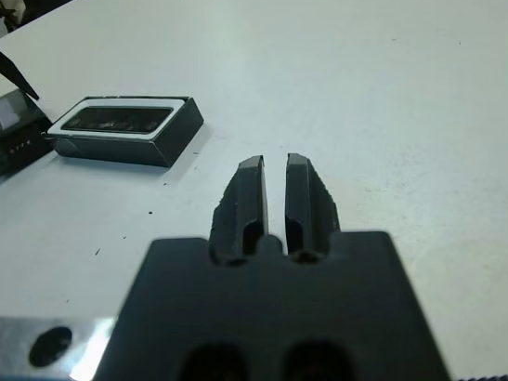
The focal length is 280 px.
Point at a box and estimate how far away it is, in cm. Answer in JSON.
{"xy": [122, 129], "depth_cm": 18.1}
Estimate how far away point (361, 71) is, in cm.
21.0
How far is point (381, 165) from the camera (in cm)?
14.4
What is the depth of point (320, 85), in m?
0.207
